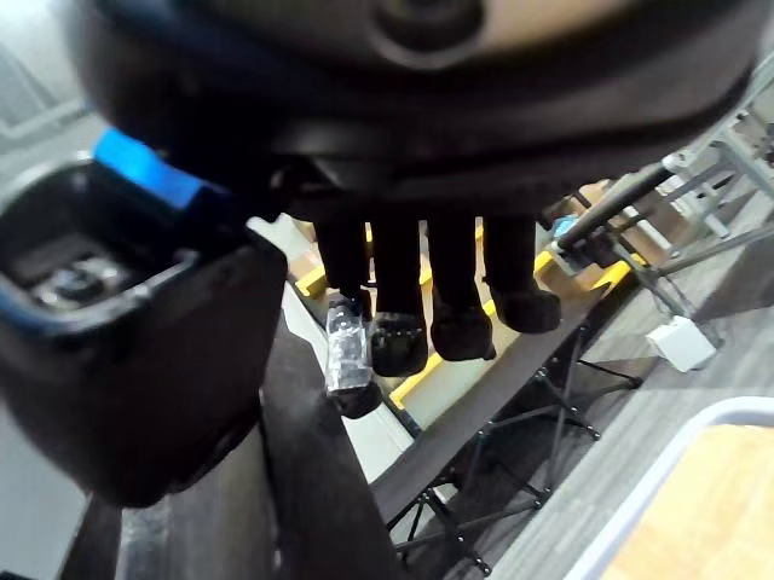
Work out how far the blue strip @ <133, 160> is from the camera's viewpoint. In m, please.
roughly 0.052 meters
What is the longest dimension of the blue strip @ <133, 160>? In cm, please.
roughly 1.6 centimeters
